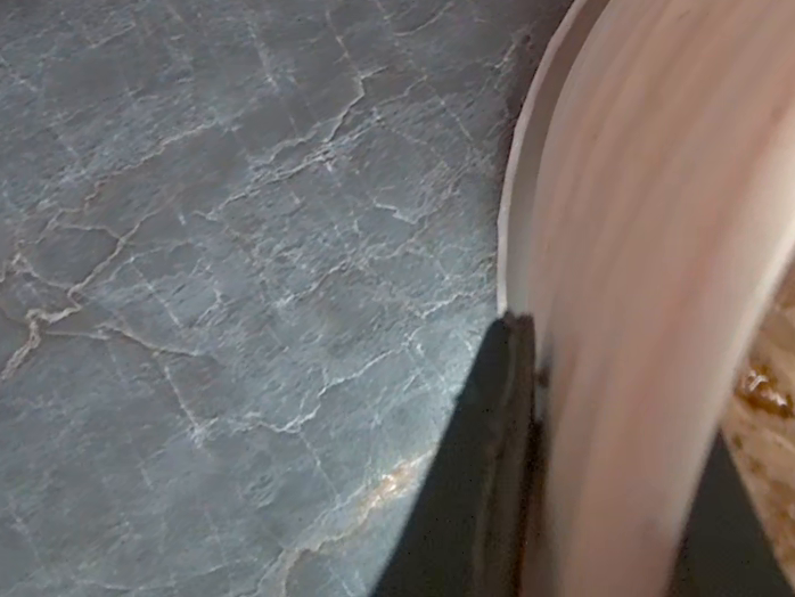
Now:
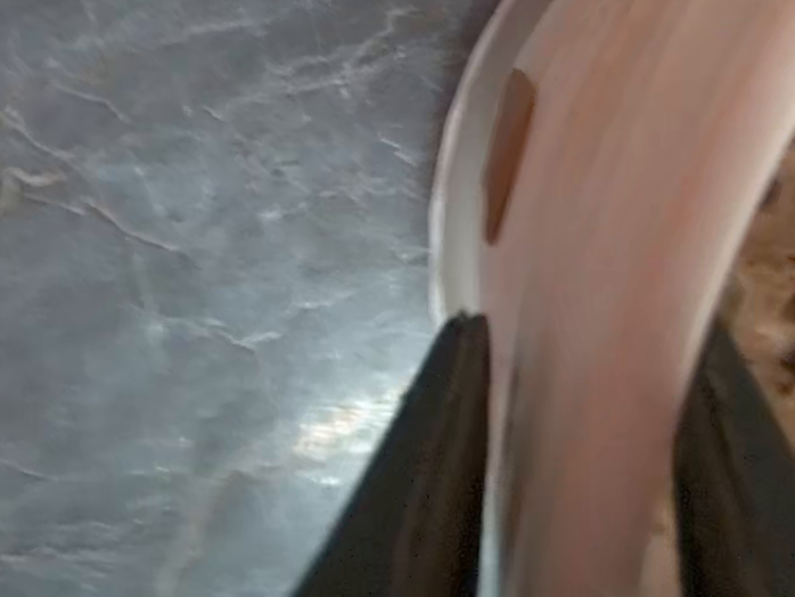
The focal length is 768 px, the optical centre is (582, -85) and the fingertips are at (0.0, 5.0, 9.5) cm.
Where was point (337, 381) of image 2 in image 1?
[383, 447]
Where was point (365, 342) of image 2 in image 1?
[401, 405]
